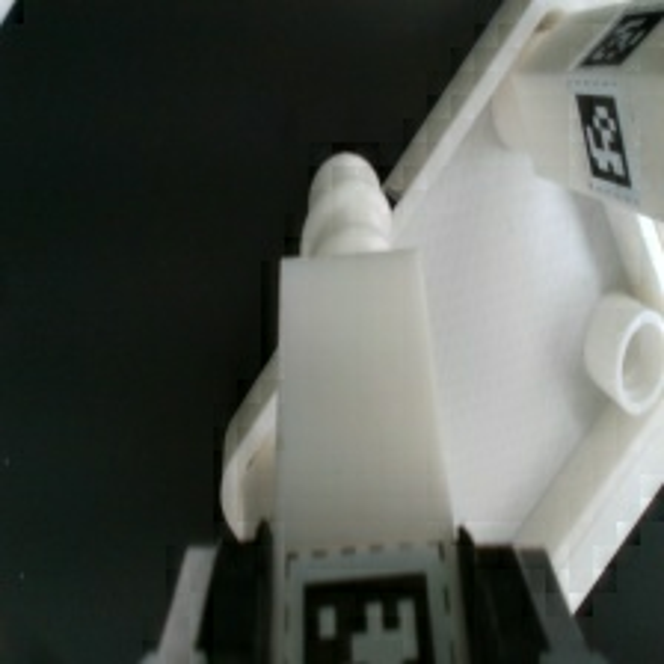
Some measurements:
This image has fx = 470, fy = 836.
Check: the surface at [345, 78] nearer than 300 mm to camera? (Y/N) Y.
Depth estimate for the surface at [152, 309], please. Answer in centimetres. About 23.1 cm.
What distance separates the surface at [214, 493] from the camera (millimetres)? I'd estimate 251 mm.
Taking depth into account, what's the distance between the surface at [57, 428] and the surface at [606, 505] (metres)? My estimate is 0.290 m.
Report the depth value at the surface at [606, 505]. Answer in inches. 10.3 in or so.
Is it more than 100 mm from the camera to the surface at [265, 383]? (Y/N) Y.
